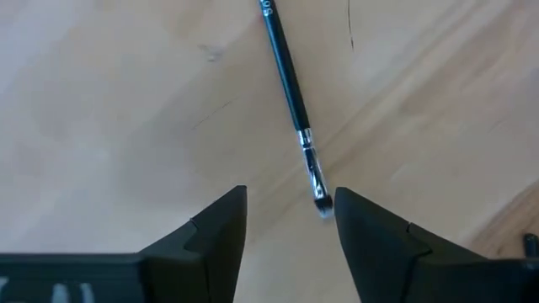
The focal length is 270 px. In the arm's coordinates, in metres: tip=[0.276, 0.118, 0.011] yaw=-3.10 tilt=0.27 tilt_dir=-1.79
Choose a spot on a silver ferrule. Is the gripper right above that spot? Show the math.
Silver ferrule: at (317, 179)
Going straight down, the gripper lands at: (293, 196)
Gap right in the picture ≈ 0.010 m
Gap up in the picture ≈ 0.008 m
Picture right, in the arm's axes = (cos(yaw), sin(yaw)) = (cos(-3.10), sin(-3.10)) = (-0.999, -0.042)
Picture up, in the arm's axes = (-sin(yaw), cos(yaw)) = (0.042, -0.999)
Move = gap right · picture right + gap up · picture up = 0.010 · (-0.999, -0.042) + 0.008 · (0.042, -0.999) = (-0.010, -0.008) m
Goal = tip + move = (0.276, 0.118) + (-0.010, -0.008) = (0.266, 0.110) m
Length of the move = √((-0.010)² + (-0.008)²) = 0.013 m
Lined up (within 0.02 m)? 0.013 < 0.02, so yes
